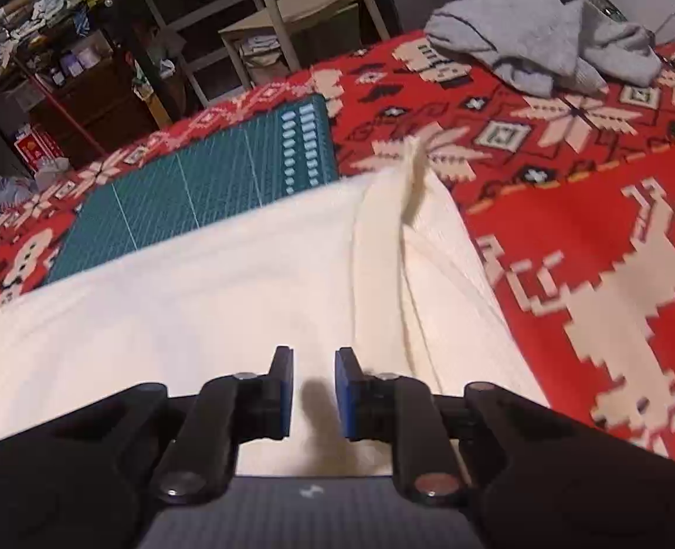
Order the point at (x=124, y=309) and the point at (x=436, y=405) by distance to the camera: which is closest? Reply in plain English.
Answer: Pretty sure it's the point at (x=436, y=405).
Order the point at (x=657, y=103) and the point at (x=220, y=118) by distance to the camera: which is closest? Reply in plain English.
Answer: Pretty sure it's the point at (x=657, y=103).
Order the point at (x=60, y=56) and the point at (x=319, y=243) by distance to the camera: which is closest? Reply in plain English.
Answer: Pretty sure it's the point at (x=319, y=243).
